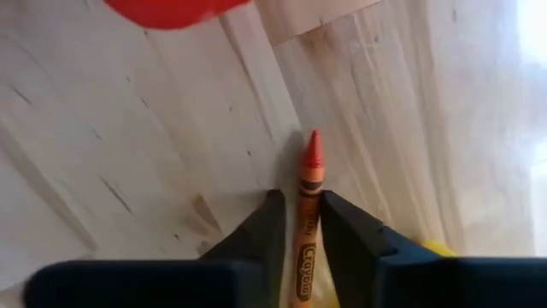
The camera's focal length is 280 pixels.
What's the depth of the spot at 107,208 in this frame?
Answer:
That's 9.7 centimetres.
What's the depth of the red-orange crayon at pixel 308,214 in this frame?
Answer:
That's 10.4 centimetres.
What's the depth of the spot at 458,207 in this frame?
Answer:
That's 11.9 centimetres.
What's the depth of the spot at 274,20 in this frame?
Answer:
That's 8.6 centimetres.
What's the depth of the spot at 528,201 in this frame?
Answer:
That's 12.3 centimetres.
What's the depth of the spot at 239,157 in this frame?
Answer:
That's 9.8 centimetres.
